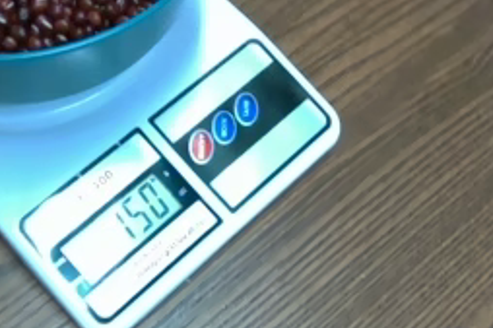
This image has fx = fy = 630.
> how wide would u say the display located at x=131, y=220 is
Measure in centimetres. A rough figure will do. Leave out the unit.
2
